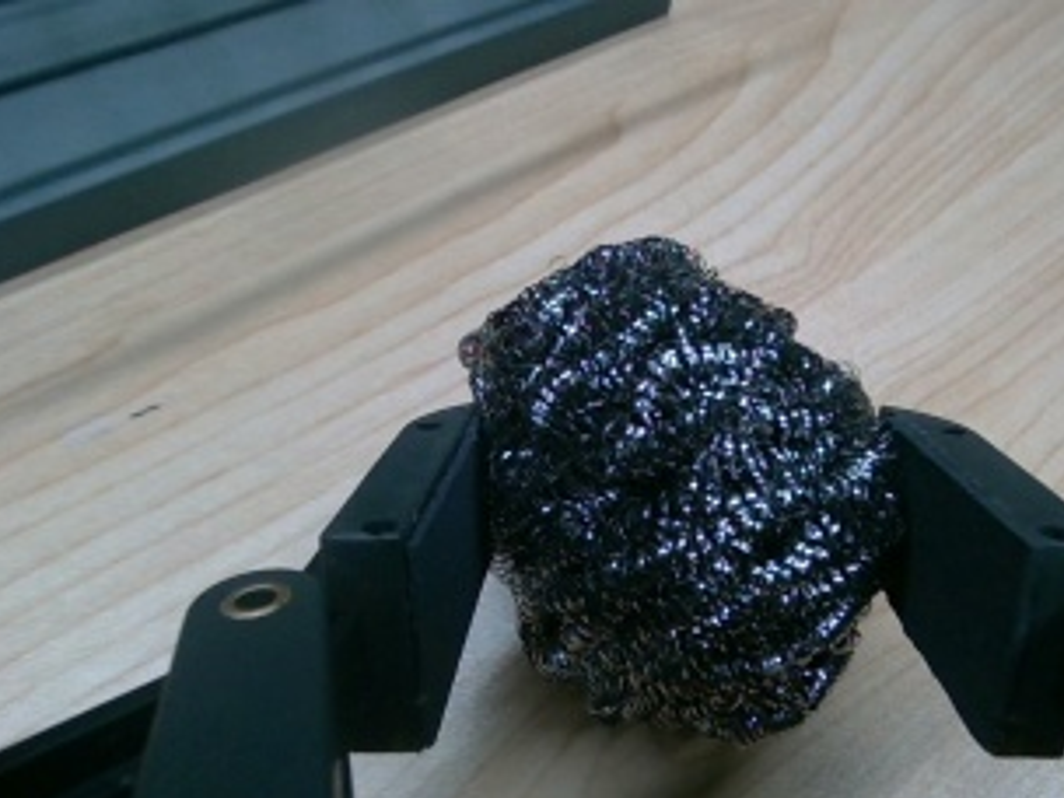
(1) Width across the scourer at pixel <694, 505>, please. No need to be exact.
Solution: 0.04m.
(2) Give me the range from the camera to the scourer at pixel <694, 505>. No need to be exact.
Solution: 0.07m.
